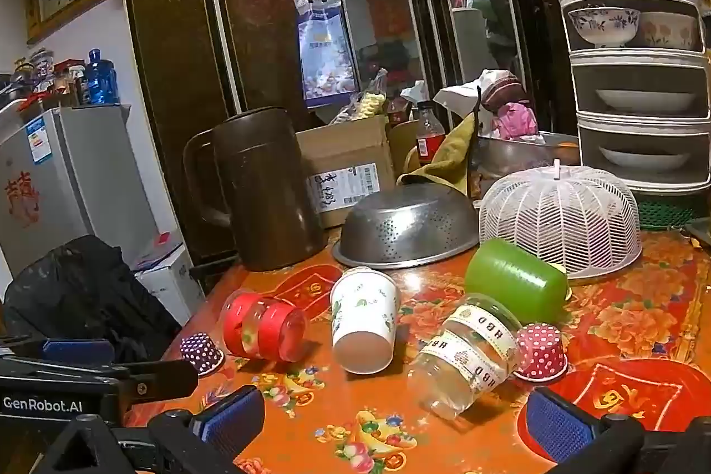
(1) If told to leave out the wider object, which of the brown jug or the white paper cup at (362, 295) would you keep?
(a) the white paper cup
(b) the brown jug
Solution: a
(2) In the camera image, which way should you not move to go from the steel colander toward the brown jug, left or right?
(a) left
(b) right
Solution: b
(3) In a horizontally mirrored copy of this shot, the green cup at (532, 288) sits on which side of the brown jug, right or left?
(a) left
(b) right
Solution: a
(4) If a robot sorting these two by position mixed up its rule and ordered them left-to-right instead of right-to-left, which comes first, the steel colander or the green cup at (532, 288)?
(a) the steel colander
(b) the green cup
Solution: a
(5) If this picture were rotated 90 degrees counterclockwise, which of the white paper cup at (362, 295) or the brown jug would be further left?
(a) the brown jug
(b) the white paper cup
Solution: a
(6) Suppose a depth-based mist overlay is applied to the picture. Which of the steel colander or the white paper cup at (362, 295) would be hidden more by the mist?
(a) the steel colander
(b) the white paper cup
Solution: a
